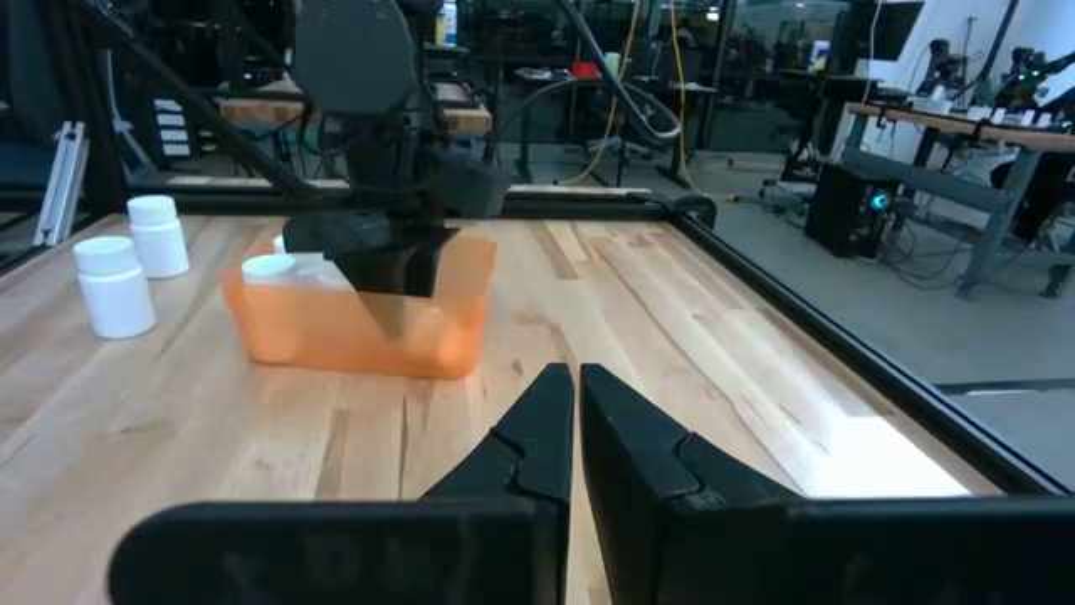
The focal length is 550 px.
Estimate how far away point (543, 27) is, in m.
3.923
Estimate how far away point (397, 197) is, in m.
0.341
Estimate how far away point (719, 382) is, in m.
0.419
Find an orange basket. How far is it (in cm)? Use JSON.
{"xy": [319, 328], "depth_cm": 37.3}
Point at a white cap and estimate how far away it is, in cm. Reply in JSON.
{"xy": [106, 257], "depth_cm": 38.9}
